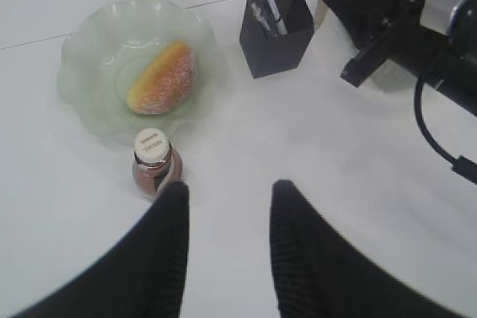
- the bread left-right relation to gripper: Left
- distance from fingertips to the pen holder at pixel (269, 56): 0.449 m
